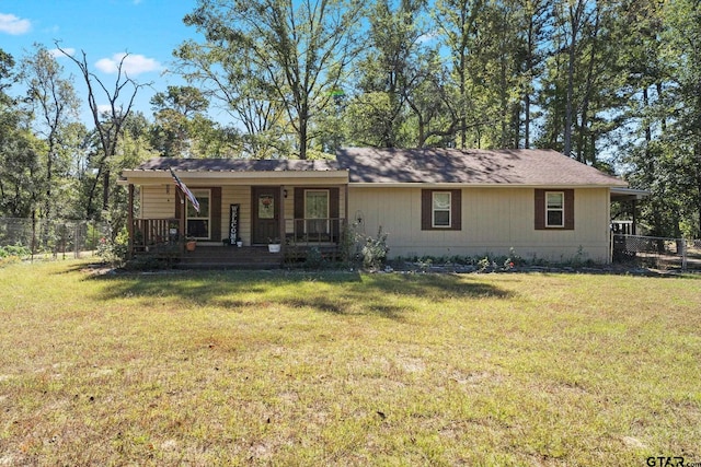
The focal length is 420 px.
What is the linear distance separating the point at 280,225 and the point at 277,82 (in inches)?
529

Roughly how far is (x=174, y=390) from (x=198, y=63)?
72.3 ft

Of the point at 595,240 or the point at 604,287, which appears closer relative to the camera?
the point at 604,287

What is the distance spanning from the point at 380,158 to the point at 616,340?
1149 cm

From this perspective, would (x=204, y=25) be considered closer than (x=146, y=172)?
No

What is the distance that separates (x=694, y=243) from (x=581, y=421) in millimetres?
14163

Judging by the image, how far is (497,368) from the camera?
4023 millimetres

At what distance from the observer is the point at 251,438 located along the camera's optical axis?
8.94ft

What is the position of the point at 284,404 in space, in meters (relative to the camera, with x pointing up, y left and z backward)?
(-1.32, 0.51, -3.21)

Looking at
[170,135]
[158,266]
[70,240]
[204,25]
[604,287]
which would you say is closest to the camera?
[604,287]

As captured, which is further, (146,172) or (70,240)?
(70,240)

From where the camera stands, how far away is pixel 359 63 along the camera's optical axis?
22.2 meters

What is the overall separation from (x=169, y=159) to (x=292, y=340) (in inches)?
461

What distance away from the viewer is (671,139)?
18266 millimetres

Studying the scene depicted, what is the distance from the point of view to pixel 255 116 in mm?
26312

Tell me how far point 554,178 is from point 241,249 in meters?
10.2

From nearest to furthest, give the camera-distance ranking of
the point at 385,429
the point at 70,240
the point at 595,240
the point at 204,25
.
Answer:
the point at 385,429 → the point at 595,240 → the point at 70,240 → the point at 204,25

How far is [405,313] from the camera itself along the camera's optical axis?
6.36m

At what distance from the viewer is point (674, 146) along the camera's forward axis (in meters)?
18.4

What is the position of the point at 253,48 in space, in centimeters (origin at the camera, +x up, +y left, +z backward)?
(931, 487, -2089)

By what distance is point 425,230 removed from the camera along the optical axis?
13.4 metres

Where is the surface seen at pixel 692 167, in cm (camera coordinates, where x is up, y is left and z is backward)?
(287, -1494, -1814)

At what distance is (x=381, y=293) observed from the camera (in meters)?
7.96
